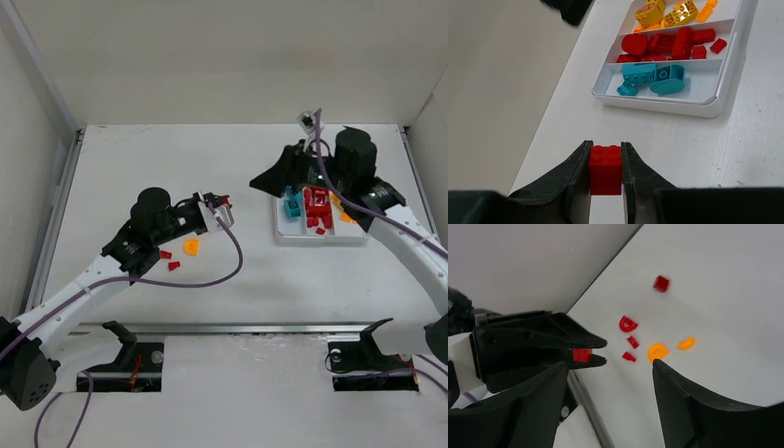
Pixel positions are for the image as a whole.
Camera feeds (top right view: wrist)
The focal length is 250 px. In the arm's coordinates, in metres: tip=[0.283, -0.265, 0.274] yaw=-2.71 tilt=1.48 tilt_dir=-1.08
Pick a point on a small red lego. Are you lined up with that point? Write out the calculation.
Small red lego: pixel (604, 173)
Spot straight below the gripper: (722, 216)
Offset right in the picture ≈ 0.012 m (measured in the arm's xy plane; from this camera angle, the point appears left of the landing spot)
Offset up in the picture ≈ -0.024 m (measured in the arm's xy plane; from this camera angle, the point appears above the landing spot)
Picture right, in the arm's axes = (cos(yaw), sin(yaw)) = (cos(-2.71), sin(-2.71)) = (-0.908, -0.418)
Picture up, in the arm's axes = (-sin(yaw), cos(yaw)) = (0.418, -0.908)
Move = offset right · picture right + offset up · picture up = 0.012 · (-0.908, -0.418) + (-0.024) · (0.418, -0.908) = (-0.021, 0.017) m
Goal = tip + move = (0.283, -0.265) + (-0.021, 0.017) = (0.262, -0.248) m
Length of the move = √((-0.021)² + 0.017²) = 0.027 m
Lined up (within 0.02 m)? 0.027 ≥ 0.02, so no
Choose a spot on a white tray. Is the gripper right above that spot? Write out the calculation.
White tray: pixel (725, 95)
Spot straight below the gripper: (722, 216)
Offset right in the picture ≈ 0.048 m
Offset up in the picture ≈ 0.172 m
Picture right, in the arm's axes = (cos(yaw), sin(yaw)) = (cos(-2.71), sin(-2.71)) = (-0.908, -0.418)
Picture up, in the arm's axes = (-sin(yaw), cos(yaw)) = (0.418, -0.908)
Move = offset right · picture right + offset up · picture up = 0.048 · (-0.908, -0.418) + 0.172 · (0.418, -0.908) = (0.028, -0.176) m
Goal = tip + move = (0.283, -0.265) + (0.028, -0.176) = (0.311, -0.441) m
Length of the move = √(0.028² + (-0.176)²) = 0.178 m
Lined up (within 0.02 m)? 0.178 ≥ 0.02, so no
